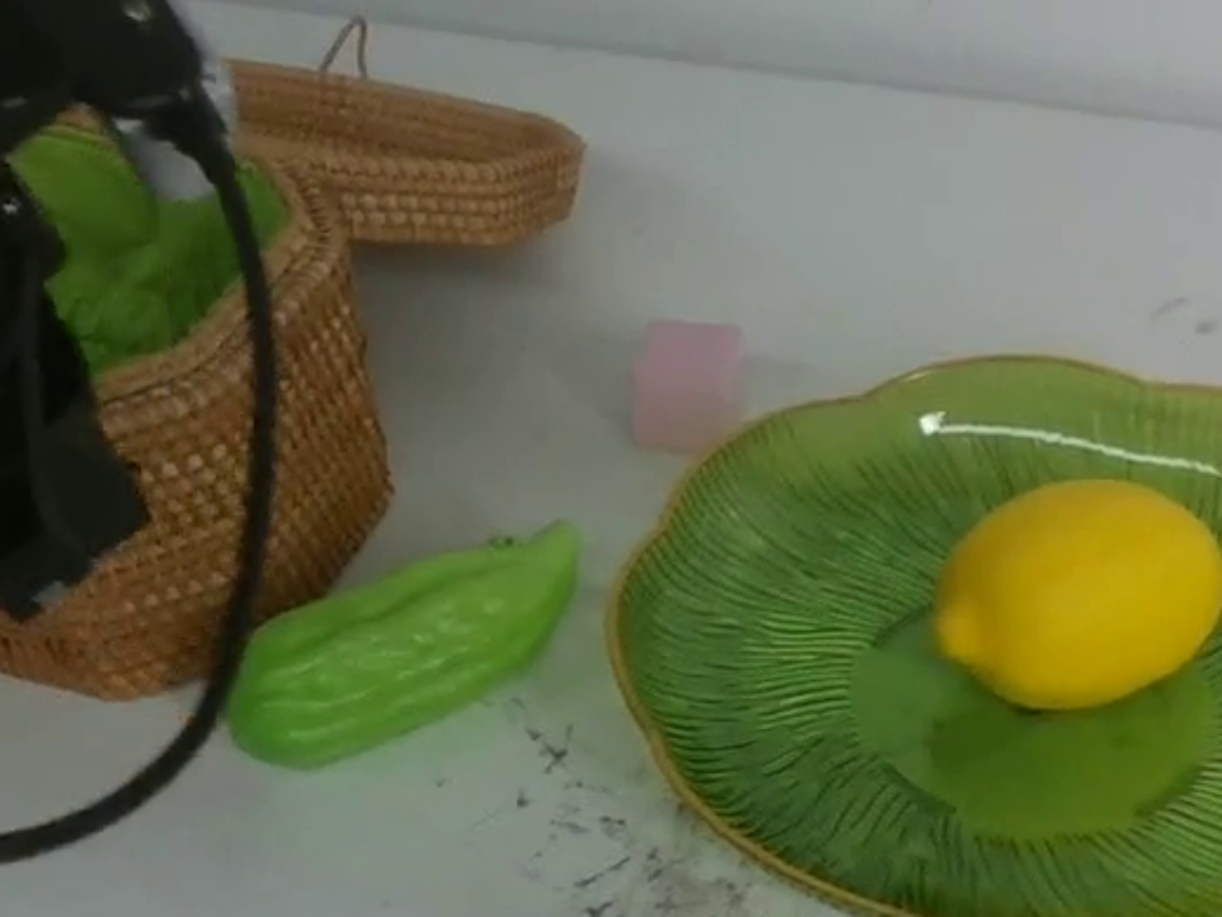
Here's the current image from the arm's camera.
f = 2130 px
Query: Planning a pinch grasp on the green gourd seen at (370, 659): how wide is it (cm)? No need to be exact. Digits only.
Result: 5
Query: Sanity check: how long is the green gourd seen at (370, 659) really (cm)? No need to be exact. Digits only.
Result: 12
